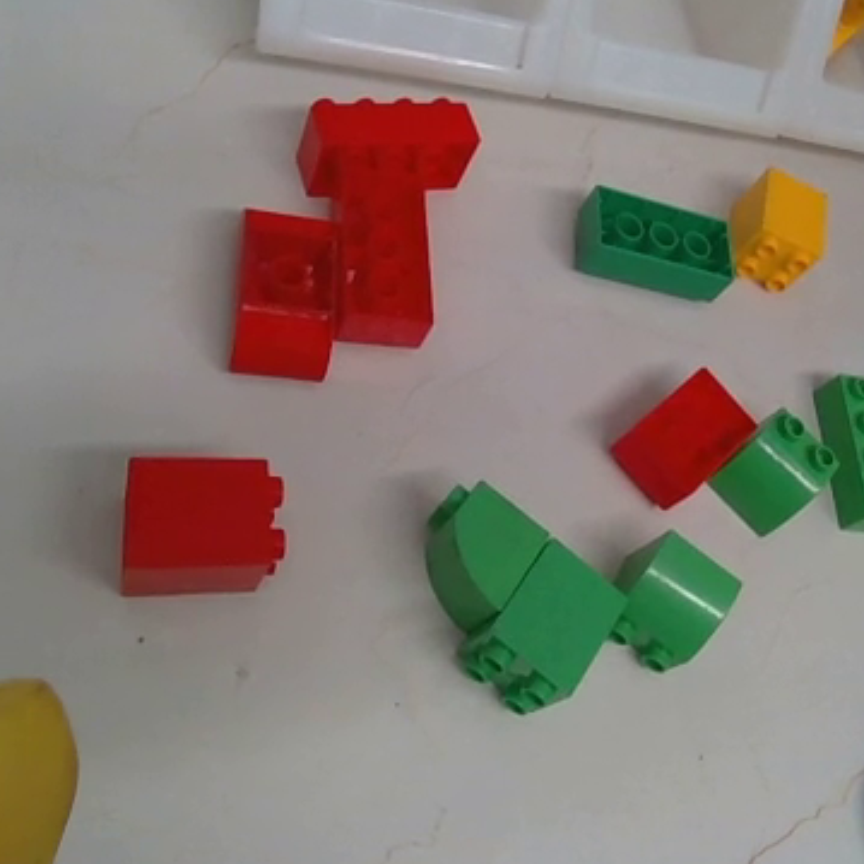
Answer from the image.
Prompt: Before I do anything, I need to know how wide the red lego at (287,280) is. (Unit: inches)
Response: 1.2 in.

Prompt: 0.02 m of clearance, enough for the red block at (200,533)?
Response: No.

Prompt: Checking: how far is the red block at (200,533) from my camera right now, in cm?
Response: 25.9 cm.

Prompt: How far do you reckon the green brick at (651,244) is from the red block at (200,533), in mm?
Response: 213 mm.

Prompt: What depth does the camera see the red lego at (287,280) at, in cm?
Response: 31.7 cm.

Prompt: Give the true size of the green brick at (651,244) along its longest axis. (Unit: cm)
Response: 6.9 cm.

